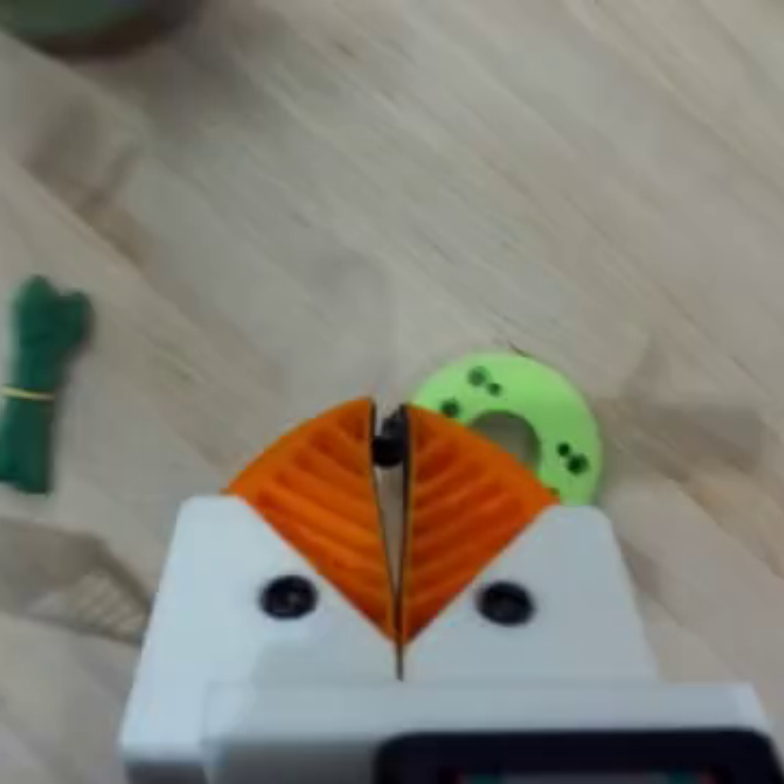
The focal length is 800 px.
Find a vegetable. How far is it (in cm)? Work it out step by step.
Location: (33, 380)
Opposite edges: (10, 485), (58, 288)
Size in the image = √((58 - 10)² + (485 - 288)²) = 203 px
True size ≈ 9.3 cm
Distance = focal length × true size / size in the image = 800 × 9.3 / 203 = 36.7 cm
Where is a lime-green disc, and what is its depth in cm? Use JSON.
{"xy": [510, 427], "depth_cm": 37.2}
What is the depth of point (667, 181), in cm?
37.4
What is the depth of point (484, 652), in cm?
12.4
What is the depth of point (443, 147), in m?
0.38
